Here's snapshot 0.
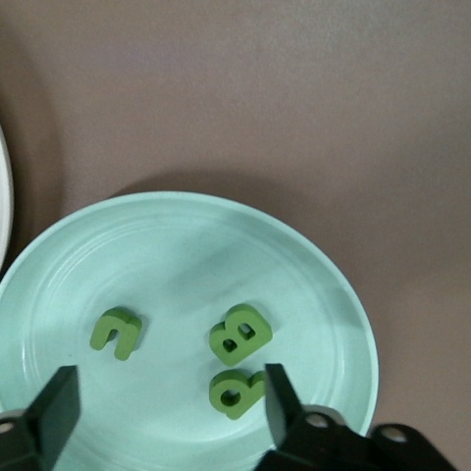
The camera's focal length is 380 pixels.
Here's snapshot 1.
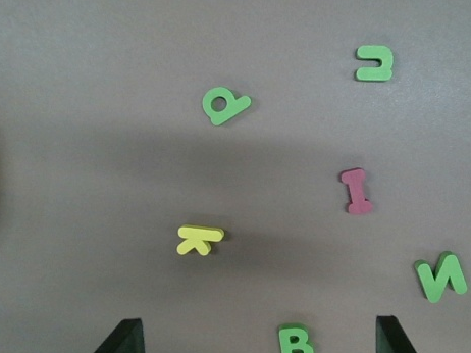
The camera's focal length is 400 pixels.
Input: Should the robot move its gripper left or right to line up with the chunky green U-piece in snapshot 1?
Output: Right
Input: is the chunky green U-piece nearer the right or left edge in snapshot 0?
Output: Left
